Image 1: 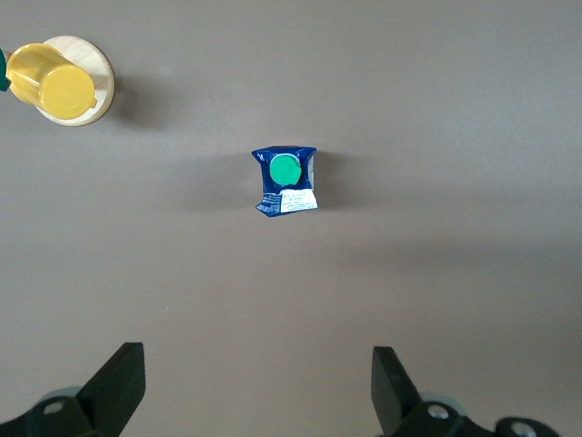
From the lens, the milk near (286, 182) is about forty-one centimetres away.
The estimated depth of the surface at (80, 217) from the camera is sixty-two centimetres.
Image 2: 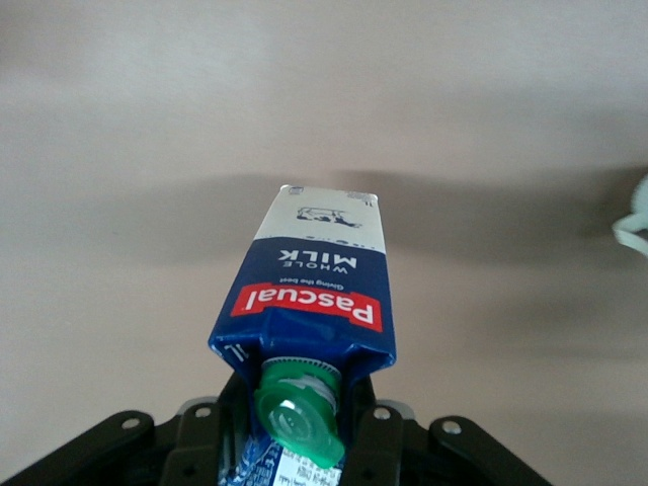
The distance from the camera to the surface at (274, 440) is fourteen centimetres.
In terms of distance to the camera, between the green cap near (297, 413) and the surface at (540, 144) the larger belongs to the surface at (540, 144).
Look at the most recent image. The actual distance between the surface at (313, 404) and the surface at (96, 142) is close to forty centimetres.
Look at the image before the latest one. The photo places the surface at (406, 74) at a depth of fifty-eight centimetres.
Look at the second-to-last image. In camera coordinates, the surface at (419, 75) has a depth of fifty-eight centimetres.
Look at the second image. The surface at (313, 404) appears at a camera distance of thirteen centimetres.
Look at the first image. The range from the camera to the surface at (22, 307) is sixty-five centimetres.
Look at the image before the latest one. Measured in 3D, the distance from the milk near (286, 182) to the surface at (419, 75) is thirty-two centimetres.
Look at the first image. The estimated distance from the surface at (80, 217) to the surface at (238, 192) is twenty-six centimetres.
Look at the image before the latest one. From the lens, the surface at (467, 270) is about sixty-three centimetres away.
